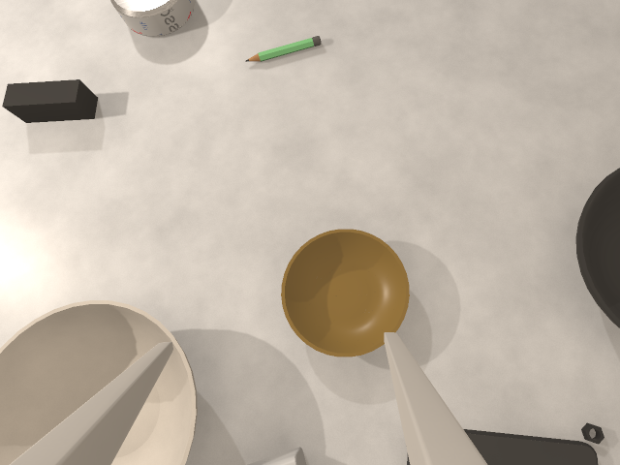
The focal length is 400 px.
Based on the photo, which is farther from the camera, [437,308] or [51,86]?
[51,86]

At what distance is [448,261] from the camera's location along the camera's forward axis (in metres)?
0.358

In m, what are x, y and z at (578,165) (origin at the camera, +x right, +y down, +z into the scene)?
(0.263, -0.066, 0.369)

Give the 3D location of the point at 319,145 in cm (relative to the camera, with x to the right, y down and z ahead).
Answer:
(1.0, -8.9, 40.8)

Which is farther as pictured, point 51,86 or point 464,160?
point 51,86

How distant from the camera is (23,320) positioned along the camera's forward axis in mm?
391

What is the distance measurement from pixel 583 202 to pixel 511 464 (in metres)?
0.240

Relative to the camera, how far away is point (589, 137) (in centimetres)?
37.6

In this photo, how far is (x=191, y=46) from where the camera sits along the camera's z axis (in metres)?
0.464

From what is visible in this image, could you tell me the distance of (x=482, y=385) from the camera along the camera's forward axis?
32.4 centimetres

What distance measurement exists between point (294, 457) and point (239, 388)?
0.259ft

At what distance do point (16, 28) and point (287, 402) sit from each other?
1.738ft

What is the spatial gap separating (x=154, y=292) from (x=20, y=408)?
0.131 metres

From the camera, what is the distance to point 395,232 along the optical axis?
372 millimetres

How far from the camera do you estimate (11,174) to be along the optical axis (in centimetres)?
44.0

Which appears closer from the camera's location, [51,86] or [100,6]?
[51,86]

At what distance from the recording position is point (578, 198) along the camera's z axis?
359 millimetres
